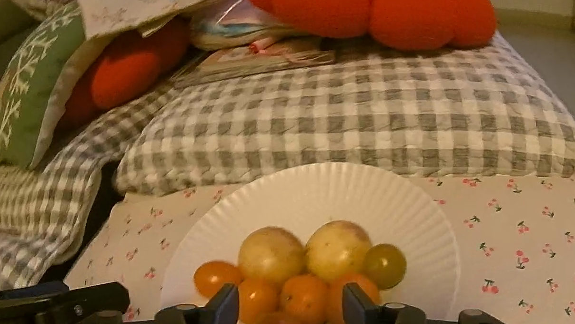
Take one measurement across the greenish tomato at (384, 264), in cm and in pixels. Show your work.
Physical span ≈ 3.0 cm
Opposite edges: (368, 249), (401, 280)
Span in pixels = √((401 − 368)² + (280 − 249)²) = 45 px
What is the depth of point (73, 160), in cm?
40.4
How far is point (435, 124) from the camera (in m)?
0.314
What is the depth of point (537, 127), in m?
0.281
